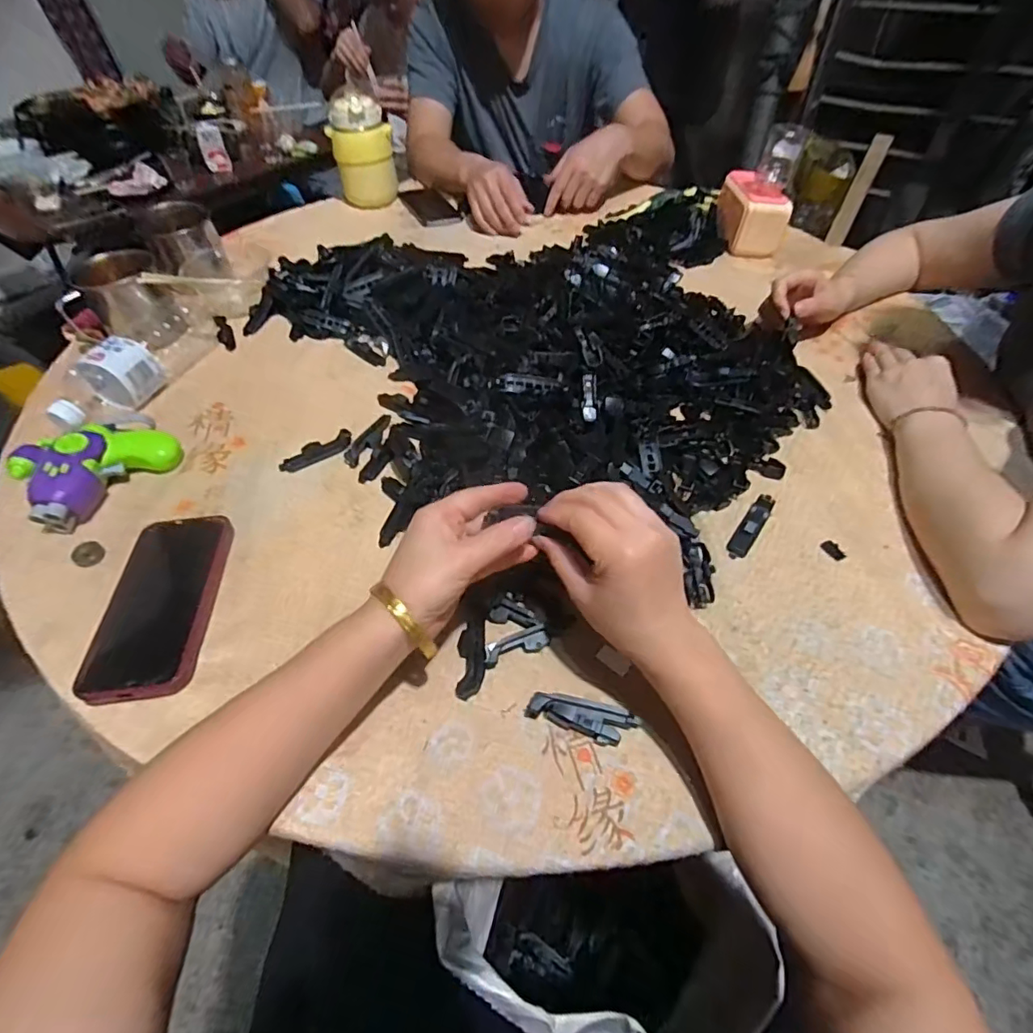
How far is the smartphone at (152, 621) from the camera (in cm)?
42.9
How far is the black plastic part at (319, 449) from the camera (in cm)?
54.0
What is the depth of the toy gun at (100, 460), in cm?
50.9
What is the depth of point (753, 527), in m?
0.464
